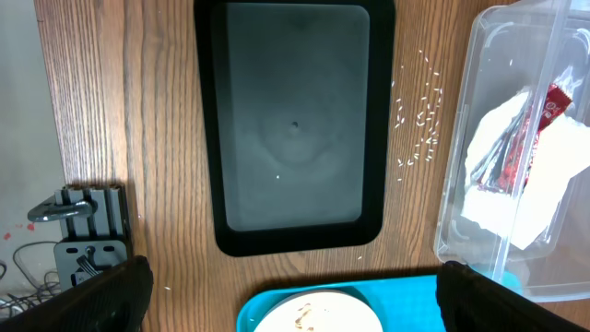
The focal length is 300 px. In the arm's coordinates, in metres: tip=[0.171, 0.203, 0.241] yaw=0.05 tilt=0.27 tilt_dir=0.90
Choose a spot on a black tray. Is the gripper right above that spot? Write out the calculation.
Black tray: at (296, 55)
Spot straight below the gripper: (255, 142)
Error right in the image ≈ 0.046 m
Error up in the image ≈ 0.091 m
Image right, in the arm's axes = (cos(yaw), sin(yaw)) = (cos(0.05), sin(0.05)) = (0.999, 0.050)
Image up, in the arm's axes = (-sin(yaw), cos(yaw)) = (-0.050, 0.999)
Move = error right * image right + error up * image up = 0.046 * (0.999, 0.050) + 0.091 * (-0.050, 0.999) = (0.041, 0.093) m
Goal = tip + move = (0.171, 0.203) + (0.041, 0.093) = (0.212, 0.296) m
Length of the move = sqrt(0.041^2 + 0.093^2) = 0.102 m
Lined up (within 0.02 m)? 0.102 >= 0.02, so no
